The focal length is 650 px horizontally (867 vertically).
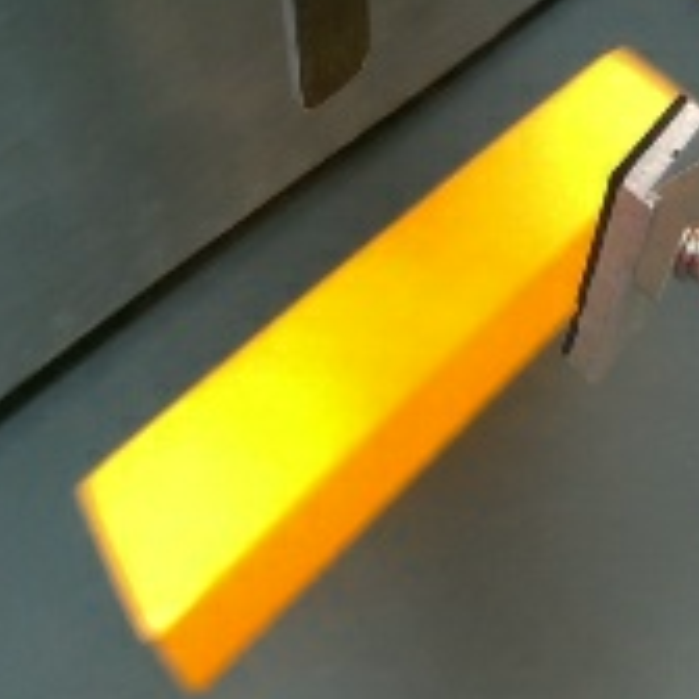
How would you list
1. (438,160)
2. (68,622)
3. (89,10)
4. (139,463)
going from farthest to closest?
(438,160) > (89,10) > (68,622) > (139,463)

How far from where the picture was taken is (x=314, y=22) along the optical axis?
0.438 ft

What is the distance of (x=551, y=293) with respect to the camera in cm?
19.6

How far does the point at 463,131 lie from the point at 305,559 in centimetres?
15.1

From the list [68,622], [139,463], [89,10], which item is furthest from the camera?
[89,10]

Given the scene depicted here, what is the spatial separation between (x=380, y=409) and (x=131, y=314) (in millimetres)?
109

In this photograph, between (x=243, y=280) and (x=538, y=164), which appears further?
(x=243, y=280)

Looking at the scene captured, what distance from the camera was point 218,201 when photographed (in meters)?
0.233

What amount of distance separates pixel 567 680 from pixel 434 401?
0.065 meters

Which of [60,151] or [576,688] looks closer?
[576,688]

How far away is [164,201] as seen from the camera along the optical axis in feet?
0.739

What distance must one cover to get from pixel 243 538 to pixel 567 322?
0.124 m

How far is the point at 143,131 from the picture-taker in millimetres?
221

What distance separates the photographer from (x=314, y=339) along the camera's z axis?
0.578ft

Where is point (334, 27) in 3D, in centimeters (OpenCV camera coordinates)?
(-0.3, -5.1, 13.7)

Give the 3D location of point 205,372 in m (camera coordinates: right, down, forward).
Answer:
(-0.047, 0.005, 0.220)

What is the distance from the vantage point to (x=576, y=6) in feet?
0.972

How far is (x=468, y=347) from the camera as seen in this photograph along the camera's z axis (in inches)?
6.91

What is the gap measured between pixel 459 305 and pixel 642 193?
7.5 centimetres

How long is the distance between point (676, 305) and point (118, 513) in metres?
0.181

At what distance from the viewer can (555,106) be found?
210mm

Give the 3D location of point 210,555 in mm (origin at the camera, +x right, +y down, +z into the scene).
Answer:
(-31, 35, 152)

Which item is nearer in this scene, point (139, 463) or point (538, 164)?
point (139, 463)
